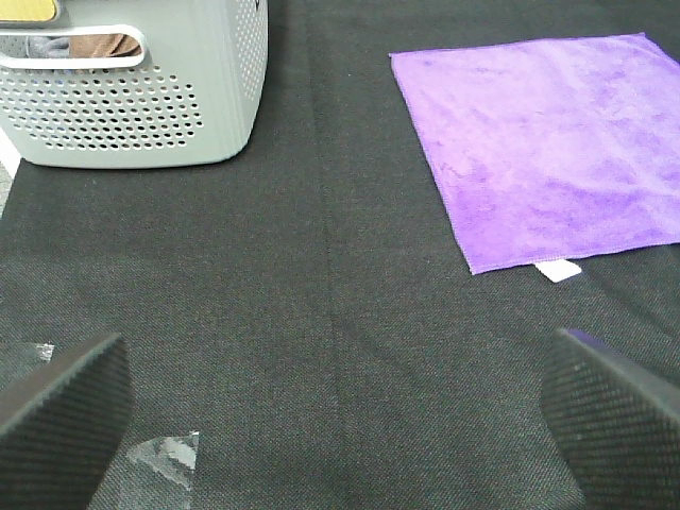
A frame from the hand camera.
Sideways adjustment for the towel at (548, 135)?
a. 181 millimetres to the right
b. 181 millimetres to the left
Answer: a
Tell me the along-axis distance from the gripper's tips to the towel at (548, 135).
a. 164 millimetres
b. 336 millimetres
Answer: b
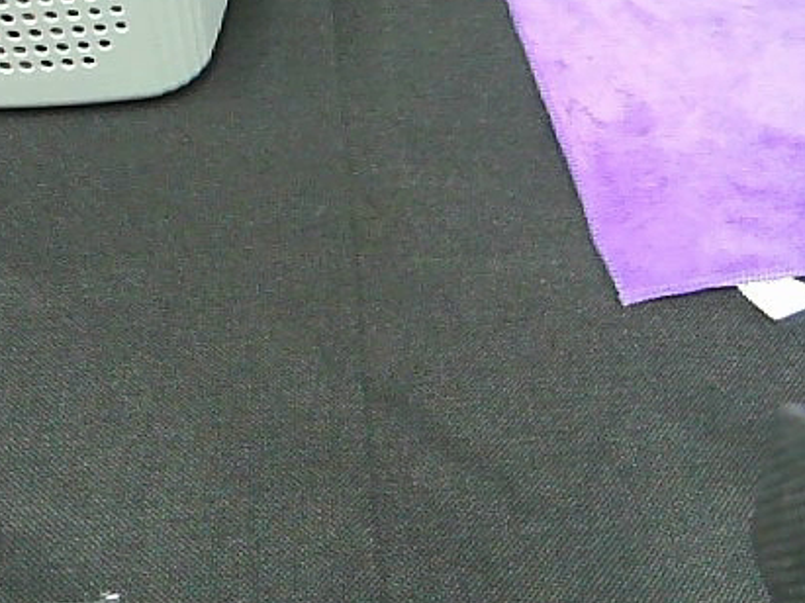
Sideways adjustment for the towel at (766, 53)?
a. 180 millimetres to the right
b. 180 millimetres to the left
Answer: a
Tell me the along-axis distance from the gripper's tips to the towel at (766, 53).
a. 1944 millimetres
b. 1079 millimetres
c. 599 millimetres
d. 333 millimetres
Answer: d
